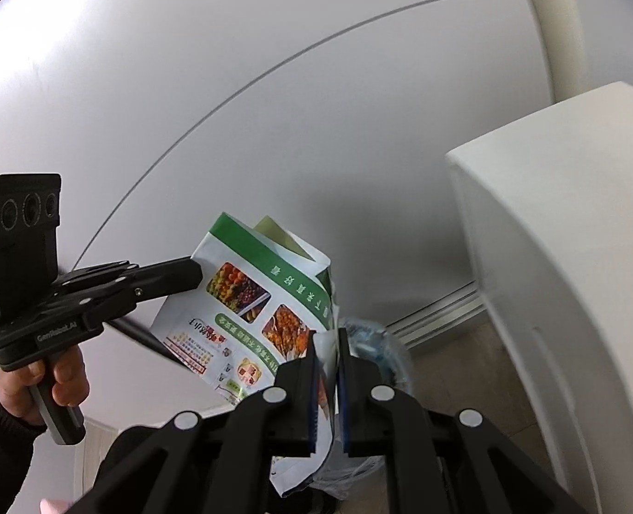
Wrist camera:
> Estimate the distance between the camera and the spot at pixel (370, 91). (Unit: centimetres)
27.4 centimetres.
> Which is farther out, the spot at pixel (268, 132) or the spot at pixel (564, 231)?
The spot at pixel (268, 132).
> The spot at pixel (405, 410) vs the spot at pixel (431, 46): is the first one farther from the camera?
No.
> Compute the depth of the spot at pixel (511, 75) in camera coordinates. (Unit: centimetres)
25.5 centimetres.
